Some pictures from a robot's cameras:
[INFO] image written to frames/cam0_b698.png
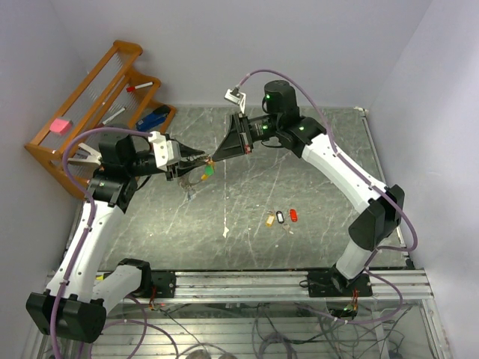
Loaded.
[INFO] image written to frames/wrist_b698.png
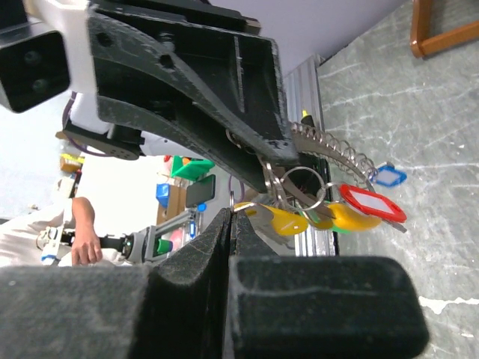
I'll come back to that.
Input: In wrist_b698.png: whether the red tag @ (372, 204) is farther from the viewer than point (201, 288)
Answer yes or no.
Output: Yes.
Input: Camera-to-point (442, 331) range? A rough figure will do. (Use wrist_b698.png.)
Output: Approx. 14 inches.
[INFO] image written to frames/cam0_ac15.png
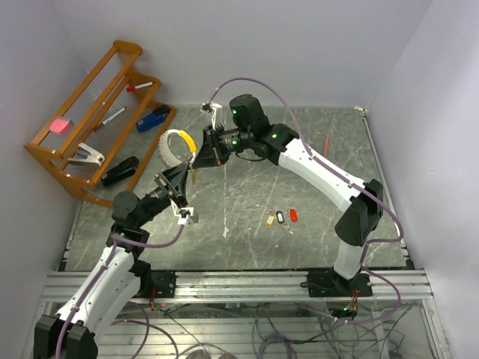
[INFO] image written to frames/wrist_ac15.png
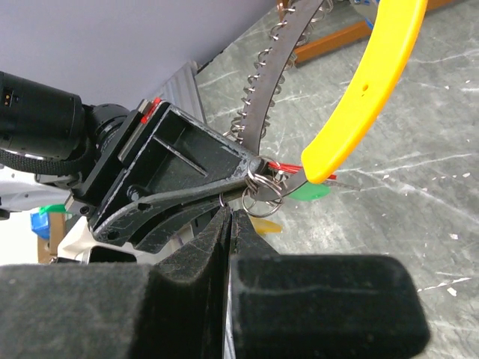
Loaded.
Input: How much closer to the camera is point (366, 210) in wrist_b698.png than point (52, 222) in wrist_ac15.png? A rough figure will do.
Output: 85 inches.
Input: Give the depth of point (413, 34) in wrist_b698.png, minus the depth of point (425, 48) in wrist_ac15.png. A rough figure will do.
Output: 3 inches.
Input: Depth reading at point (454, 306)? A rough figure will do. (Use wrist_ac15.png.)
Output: Approx. 12 inches.
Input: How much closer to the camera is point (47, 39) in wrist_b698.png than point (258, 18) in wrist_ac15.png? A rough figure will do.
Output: 17 inches.
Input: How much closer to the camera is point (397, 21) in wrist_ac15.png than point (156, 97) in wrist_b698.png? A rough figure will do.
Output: 3 inches.
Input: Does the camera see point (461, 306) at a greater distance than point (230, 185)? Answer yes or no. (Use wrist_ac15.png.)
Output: Yes.
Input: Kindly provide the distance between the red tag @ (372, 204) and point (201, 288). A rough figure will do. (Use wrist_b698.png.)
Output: Approx. 5 inches.
